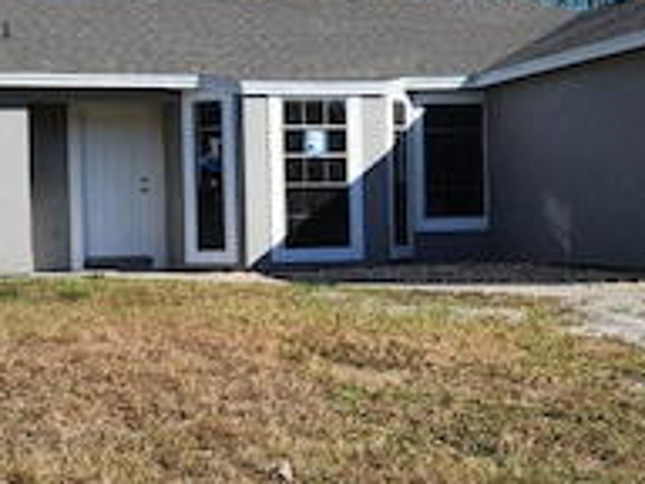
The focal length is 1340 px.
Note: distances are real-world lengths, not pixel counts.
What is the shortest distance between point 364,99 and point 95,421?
34.6 ft

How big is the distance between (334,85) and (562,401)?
9720 mm

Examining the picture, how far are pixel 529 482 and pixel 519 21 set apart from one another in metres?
15.4

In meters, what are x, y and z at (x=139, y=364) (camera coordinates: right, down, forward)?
(-0.92, 0.62, 6.73)

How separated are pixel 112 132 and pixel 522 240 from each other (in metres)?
5.17

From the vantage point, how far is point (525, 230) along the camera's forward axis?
16.0 meters

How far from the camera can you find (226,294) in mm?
10613

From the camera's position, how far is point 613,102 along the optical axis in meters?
14.2

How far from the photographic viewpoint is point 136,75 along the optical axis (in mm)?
15426

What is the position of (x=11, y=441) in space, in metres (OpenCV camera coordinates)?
(-1.21, 0.78, 5.16)

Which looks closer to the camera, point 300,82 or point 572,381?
point 572,381

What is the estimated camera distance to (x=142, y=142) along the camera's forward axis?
54.5 feet

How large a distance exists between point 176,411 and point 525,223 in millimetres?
10812

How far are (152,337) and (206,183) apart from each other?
8095 mm

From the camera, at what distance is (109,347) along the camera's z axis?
7.24 m

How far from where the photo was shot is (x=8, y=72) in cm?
1478

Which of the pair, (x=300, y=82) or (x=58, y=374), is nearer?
(x=58, y=374)

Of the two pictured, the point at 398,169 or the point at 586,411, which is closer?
the point at 586,411

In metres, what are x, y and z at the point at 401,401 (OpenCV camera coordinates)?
(0.36, 0.73, 6.09)

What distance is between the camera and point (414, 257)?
1628cm

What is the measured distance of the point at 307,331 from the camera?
8.00 meters
